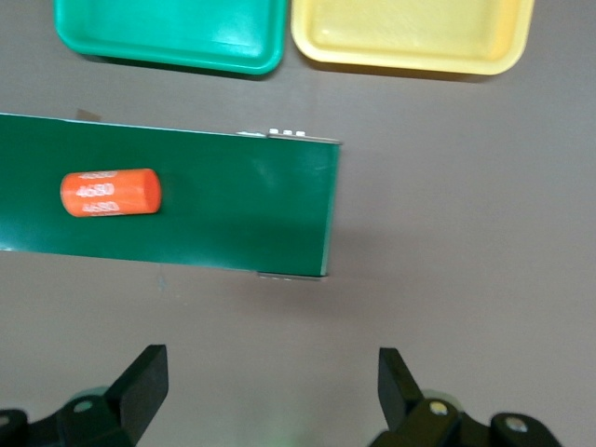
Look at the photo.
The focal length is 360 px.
> Needed: the hand-frame displacement taking the fingertips to the yellow tray at (410, 33). Use a full sentence.
The end effector reaches the yellow tray at (410, 33) with its fingertips after moving 0.14 m to the right, 0.25 m up and 0.29 m forward.
> to point at the green tray at (169, 33) how must the gripper move in left right and up down
Use a full sentence.
The horizontal and vertical correction to target the green tray at (169, 33) is 0.14 m to the left and 0.25 m up.
> How far is the belt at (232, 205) displaced sideways from the gripper fingers? Use a full sentence.
The side offset from the fingertips to the belt works out to 0.06 m to the left.
> What's the distance from my viewpoint to the green tray at (169, 33)? Use a full sentence.
The image puts the green tray at (169, 33) at a depth of 0.42 m.
> In the direction the fingers point, how far is the belt ahead of the jaws? Use a full sentence.
The gripper's remaining advance to be level with the belt is 0.24 m.
